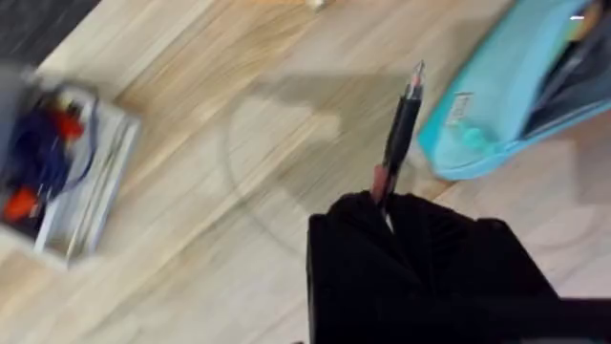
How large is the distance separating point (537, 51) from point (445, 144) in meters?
0.10

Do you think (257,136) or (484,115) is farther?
(257,136)

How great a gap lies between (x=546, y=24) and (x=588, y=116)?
0.08 metres

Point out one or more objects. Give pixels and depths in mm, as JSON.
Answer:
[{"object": "bag", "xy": [516, 105], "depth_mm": 265}]

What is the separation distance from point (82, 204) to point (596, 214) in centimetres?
56.9

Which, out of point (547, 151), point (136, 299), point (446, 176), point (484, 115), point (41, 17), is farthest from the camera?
point (41, 17)

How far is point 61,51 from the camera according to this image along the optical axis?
401 millimetres

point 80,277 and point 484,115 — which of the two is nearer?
point 484,115

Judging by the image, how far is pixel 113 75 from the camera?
1.306 feet

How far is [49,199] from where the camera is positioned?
377mm

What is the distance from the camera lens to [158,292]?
0.43 metres

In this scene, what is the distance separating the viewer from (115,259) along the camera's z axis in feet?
1.40

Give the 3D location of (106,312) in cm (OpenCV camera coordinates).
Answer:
(-24.7, 17.2, 43.7)

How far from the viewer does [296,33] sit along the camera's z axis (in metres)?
0.37

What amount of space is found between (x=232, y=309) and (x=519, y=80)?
0.37m

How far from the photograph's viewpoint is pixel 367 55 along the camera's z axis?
14.43 inches

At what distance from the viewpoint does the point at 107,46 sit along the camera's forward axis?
0.39m

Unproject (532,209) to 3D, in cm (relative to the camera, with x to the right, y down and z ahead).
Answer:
(24.3, 3.6, 36.9)
